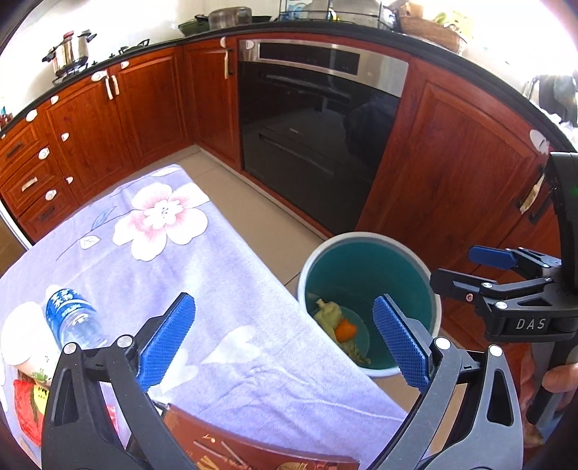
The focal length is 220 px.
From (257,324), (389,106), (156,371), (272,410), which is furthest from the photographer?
(389,106)

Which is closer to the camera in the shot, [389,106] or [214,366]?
[214,366]

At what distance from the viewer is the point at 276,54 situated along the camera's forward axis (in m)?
0.501

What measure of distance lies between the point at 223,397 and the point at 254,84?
0.817 m

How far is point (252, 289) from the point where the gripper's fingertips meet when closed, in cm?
10.4

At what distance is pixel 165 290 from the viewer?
21.7 cm

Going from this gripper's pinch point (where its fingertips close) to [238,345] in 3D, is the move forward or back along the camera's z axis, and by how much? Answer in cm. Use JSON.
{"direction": "forward", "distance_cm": 5.7}

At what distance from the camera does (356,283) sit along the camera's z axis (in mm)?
444

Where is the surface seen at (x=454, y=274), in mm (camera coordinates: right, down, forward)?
(114, 27, 114)

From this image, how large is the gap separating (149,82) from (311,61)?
2.892ft

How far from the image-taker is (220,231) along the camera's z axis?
0.276 meters

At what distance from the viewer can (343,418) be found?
0.143m

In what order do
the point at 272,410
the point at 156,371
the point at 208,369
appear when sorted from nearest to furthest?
the point at 156,371
the point at 272,410
the point at 208,369

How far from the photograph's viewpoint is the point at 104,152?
81.9cm

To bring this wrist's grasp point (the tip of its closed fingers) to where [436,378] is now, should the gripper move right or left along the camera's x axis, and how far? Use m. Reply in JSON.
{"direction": "right", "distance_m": 0.048}

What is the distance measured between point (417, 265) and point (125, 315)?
424 millimetres

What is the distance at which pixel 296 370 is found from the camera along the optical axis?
17.5cm

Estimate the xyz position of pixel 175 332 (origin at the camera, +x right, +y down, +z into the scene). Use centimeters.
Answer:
(-4.8, 4.4, 8.5)

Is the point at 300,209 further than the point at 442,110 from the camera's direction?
Yes

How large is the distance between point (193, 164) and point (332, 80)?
1003 mm

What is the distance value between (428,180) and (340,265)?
28.6 cm

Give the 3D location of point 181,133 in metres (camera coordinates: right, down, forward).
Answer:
(-0.601, -0.598, 1.124)

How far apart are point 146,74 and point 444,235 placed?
1370 mm

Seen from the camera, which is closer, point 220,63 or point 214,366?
point 214,366

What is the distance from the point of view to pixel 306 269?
0.303 m

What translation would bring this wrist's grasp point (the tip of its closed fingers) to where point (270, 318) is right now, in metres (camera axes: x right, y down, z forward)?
(-0.012, 0.047, 0.077)

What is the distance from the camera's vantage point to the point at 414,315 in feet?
1.055
